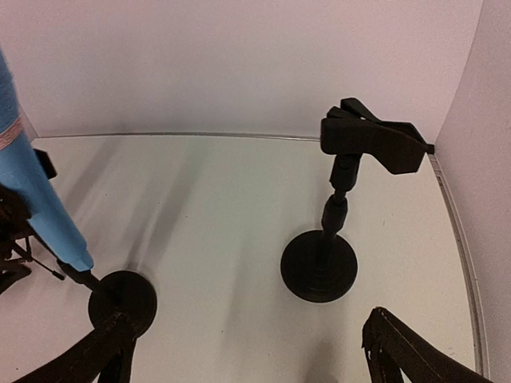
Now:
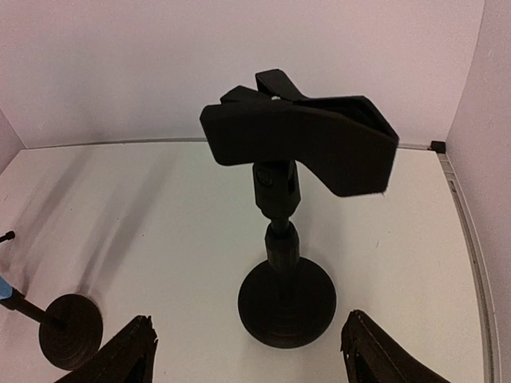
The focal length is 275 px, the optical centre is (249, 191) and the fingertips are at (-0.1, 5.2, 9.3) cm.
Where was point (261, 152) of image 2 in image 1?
[354, 147]
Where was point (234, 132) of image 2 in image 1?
[343, 135]
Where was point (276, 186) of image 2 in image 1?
[350, 169]
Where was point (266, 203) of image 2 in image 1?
[340, 180]
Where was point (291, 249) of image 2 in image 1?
[342, 215]
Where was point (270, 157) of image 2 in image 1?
[355, 151]
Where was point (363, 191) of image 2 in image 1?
[408, 169]
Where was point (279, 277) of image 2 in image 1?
[326, 238]
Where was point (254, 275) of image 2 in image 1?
[294, 244]
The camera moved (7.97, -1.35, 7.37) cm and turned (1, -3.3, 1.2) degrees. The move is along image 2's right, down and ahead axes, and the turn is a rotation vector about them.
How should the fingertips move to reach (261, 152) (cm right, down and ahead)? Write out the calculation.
Same point in image 1: (354, 147)
Lens distortion: too large to triangulate
Estimated depth ≈ 11.4 cm
Right of the camera = (x − centre x) × depth ÷ focal length = (261 − 249) × 11.4 ÷ 275 = 0.5 cm
Down from the camera = (y − centre y) × depth ÷ focal length = (152 − 191) × 11.4 ÷ 275 = -1.6 cm
From the fingertips = (right, down, depth) − fingertips = (0.5, -1.6, 11.4) − (-0.1, 5.2, 9.3) = (0.6, -6.8, 2.1) cm
Is that point where the fingertips would close? no
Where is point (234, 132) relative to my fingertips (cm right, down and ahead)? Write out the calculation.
Same point in image 1: (343, 135)
Lens distortion: small
Without the rotation = (343, 135) rotated by (-1, 3.3, -1.2) degrees = (360, 137)
Parallax in x = 360 − 234 = 126 px
Pixels from centre = 360 − 249 = 111 px
Depth = (focal length × move right − pixels from centre × move ahead) ÷ parallax = (275 × 7.97 − 111 × 7.37) ÷ 126 = (2191.75 − 818.07) ÷ 126 = 1373.68 ÷ 126 = 10.9 cm
Right of the camera = (x − centre x) × depth ÷ focal length = (234 − 249) × 10.9 ÷ 275 = -0.6 cm
Down from the camera = (y − centre y) × depth ÷ focal length = (132 − 191) × 10.9 ÷ 275 = -2.3 cm
From the fingertips = (right, down, depth) − fingertips = (-0.6, -2.3, 10.9) − (-0.1, 5.2, 9.3) = (-0.5, -7.5, 1.6) cm
Is that point where the fingertips would close? no
